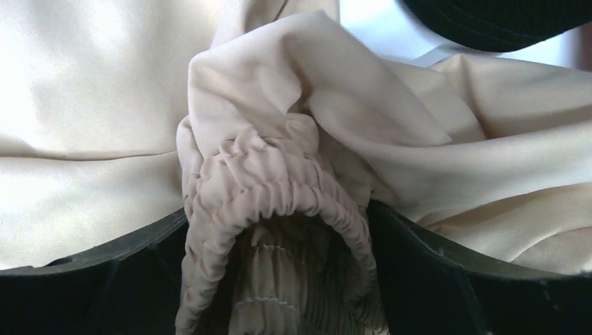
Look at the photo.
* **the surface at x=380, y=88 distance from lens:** 119 millimeters
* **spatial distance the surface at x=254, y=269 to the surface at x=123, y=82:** 105 millimeters
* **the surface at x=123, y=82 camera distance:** 134 millimeters
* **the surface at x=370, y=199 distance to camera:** 137 millimeters
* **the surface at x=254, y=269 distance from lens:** 88 millimeters
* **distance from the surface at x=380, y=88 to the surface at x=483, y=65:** 60 millimeters
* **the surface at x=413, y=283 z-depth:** 85 millimeters
